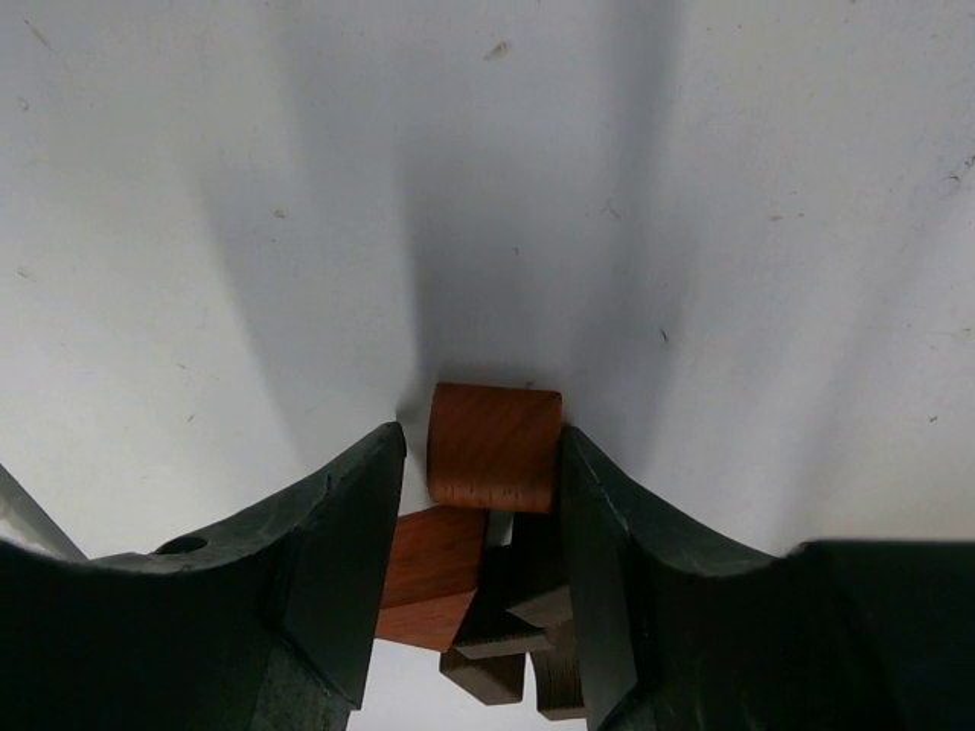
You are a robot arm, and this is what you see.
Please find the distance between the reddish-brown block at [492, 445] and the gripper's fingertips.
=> 1.8 cm
